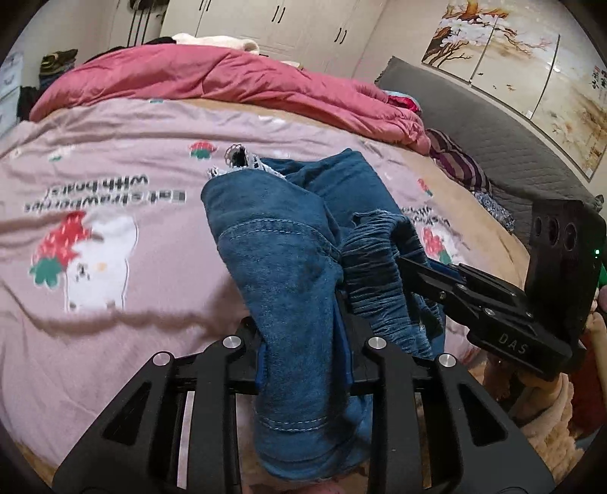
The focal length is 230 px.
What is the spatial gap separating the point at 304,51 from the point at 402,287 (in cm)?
291.0

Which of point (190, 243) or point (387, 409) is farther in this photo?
point (190, 243)

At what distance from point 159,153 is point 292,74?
0.735 metres

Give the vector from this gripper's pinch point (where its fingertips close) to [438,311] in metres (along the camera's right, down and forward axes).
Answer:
(0.093, 0.012, 0.004)

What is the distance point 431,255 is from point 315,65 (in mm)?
2809

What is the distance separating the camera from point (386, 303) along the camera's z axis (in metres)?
0.124

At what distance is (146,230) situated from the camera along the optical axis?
0.745 ft

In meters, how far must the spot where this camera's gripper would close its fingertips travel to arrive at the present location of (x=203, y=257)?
0.147

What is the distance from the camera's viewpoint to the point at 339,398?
0.085 meters

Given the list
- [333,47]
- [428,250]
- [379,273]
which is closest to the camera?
[379,273]

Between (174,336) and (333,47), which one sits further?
(333,47)

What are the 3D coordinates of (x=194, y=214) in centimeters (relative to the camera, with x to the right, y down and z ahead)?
(-13.6, -3.6, 26.9)

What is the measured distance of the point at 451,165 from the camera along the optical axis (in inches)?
41.21

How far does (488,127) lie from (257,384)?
179.5cm

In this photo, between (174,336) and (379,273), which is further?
(174,336)

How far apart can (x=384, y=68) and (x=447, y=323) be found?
2.740 meters

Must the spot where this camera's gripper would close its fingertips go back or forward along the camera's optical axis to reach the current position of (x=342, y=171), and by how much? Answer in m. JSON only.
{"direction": "forward", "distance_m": 0.067}

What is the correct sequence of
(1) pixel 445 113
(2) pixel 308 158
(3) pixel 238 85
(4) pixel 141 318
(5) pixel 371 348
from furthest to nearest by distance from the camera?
(1) pixel 445 113
(3) pixel 238 85
(2) pixel 308 158
(4) pixel 141 318
(5) pixel 371 348

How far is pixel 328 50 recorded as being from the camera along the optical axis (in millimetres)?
2076

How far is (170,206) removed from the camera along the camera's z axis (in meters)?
0.262

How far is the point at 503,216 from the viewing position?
914mm

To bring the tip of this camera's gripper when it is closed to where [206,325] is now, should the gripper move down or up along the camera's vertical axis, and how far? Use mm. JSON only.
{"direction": "down", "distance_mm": 36}

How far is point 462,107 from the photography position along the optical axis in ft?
3.896

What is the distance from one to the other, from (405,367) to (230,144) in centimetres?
44.5

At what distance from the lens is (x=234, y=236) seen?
0.102 metres

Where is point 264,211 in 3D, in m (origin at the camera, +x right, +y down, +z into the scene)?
(-0.018, -0.015, 0.109)

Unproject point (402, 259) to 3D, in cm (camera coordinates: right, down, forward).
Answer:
(6.0, 1.0, 13.3)
